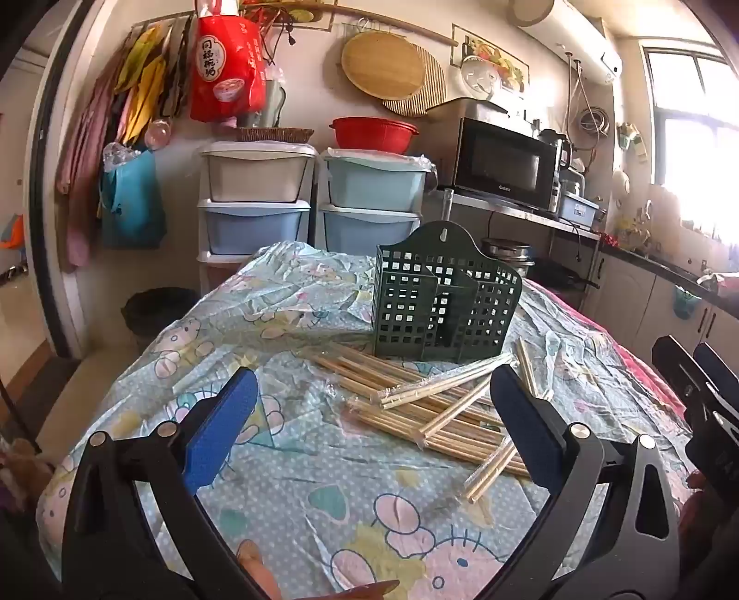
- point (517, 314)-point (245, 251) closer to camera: point (517, 314)
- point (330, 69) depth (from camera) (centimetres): 87.8
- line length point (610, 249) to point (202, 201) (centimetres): 191.9
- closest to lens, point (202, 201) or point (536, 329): point (536, 329)
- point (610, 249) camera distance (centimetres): 117.6
